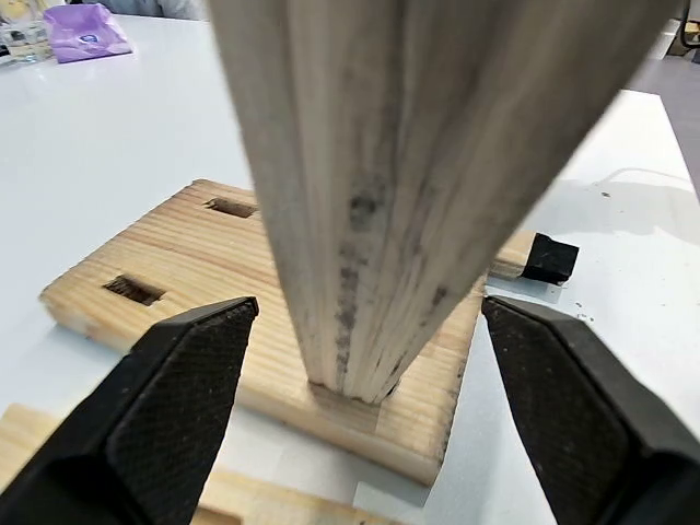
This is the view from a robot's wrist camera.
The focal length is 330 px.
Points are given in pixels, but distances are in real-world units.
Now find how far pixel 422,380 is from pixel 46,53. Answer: 83.4 cm.
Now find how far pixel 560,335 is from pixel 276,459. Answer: 13.5 cm.
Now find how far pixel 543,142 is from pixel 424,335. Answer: 5.9 cm.
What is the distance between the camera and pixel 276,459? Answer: 15.1 cm.
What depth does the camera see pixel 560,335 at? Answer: 6.5 cm.
